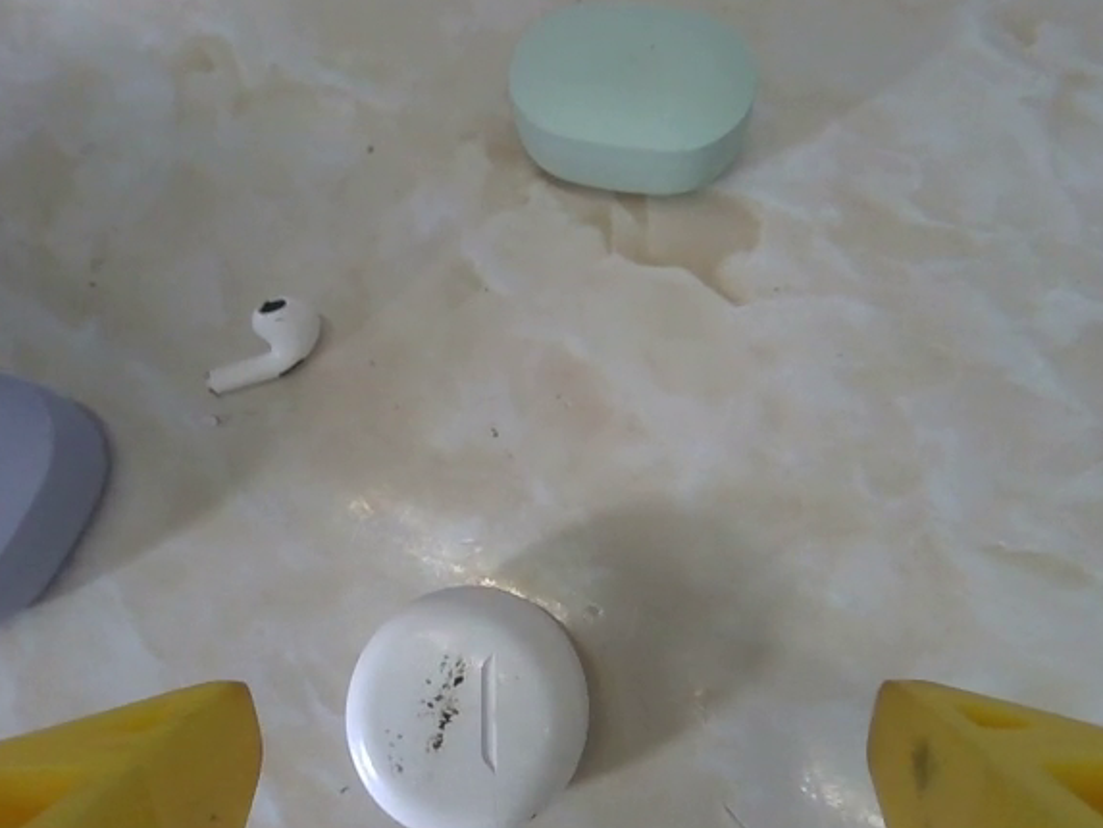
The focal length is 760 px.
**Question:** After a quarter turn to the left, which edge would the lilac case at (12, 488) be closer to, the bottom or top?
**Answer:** bottom

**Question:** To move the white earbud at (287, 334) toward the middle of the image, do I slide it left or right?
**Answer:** right

